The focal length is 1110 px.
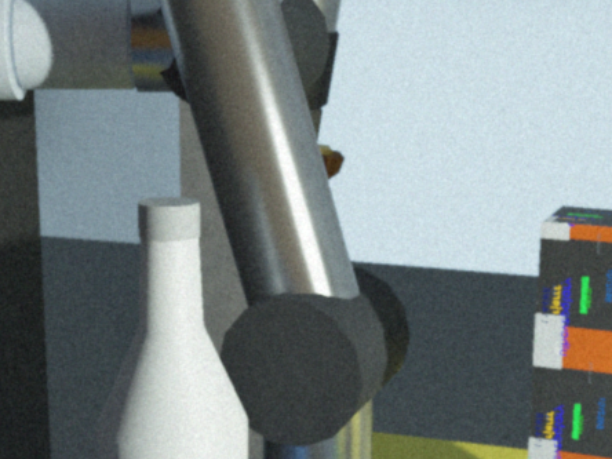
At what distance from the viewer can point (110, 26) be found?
2.336 ft

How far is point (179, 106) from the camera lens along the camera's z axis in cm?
289.3

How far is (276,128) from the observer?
0.617 metres

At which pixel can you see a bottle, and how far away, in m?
(172, 441), 0.545 m

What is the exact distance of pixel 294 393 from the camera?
61.6cm
